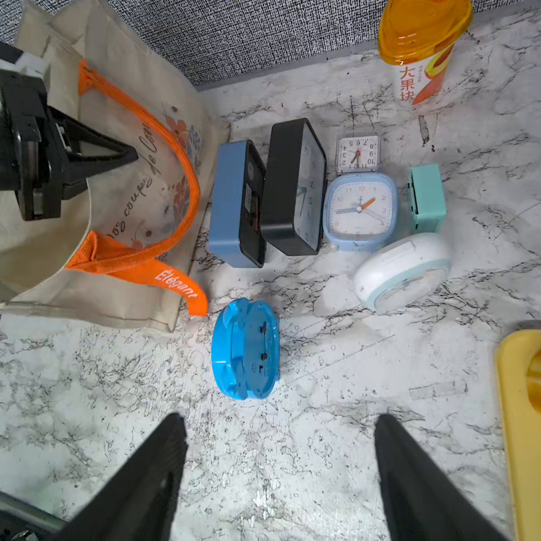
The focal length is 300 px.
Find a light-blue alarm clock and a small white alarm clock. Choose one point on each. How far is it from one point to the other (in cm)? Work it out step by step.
Light-blue alarm clock: at (360, 211), depth ≈ 39.1 cm
Small white alarm clock: at (359, 153), depth ≈ 41.9 cm
Difference across the image ≈ 7.9 cm
Depth difference = 41.9 - 39.1 = 2.8 cm
Total distance = √(difference across the image² + depth difference²) = √(7.9² + 2.8²) = 8.4 cm
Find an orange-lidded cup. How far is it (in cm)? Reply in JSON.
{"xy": [417, 70], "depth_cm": 37.0}
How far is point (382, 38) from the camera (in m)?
0.352
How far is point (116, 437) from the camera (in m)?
0.465
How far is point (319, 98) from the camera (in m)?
0.500
